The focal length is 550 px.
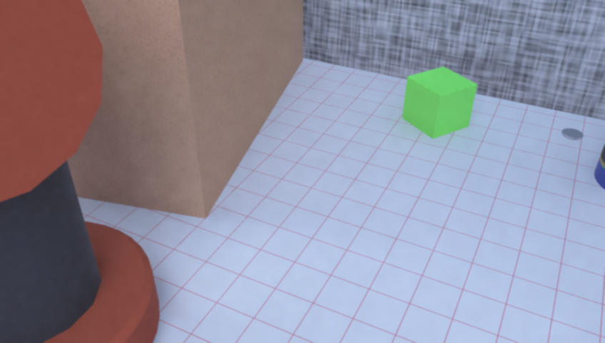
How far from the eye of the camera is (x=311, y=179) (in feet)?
1.479

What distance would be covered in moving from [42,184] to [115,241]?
10.1 centimetres

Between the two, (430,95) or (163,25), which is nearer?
(163,25)

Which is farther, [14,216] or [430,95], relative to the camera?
[430,95]

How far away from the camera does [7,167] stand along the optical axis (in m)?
0.207

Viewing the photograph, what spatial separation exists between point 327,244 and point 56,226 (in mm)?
188

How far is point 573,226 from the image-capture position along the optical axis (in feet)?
1.323

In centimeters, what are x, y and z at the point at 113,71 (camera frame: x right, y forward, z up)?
(-12.3, 35.5, 6.4)

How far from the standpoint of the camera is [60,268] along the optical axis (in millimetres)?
266

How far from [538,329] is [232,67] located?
276 millimetres

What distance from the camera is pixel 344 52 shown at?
0.926 m

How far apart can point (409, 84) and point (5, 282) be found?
0.375m

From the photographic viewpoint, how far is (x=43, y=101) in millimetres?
205

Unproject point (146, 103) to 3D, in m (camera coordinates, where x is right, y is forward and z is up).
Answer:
(-0.103, 0.363, 0.045)

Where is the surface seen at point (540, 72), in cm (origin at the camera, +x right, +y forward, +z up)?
(34.5, 79.7, 14.3)

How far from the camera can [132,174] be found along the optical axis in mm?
402

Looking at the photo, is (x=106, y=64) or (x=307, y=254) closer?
(x=106, y=64)

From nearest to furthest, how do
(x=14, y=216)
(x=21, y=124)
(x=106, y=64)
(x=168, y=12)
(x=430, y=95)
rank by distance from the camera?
(x=21, y=124)
(x=14, y=216)
(x=168, y=12)
(x=106, y=64)
(x=430, y=95)

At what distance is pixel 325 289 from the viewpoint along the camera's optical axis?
35.2 cm

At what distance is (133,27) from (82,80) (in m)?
0.135

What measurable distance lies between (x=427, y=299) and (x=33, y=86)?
0.836 feet

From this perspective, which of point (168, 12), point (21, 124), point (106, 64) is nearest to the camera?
point (21, 124)

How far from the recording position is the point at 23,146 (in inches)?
8.16
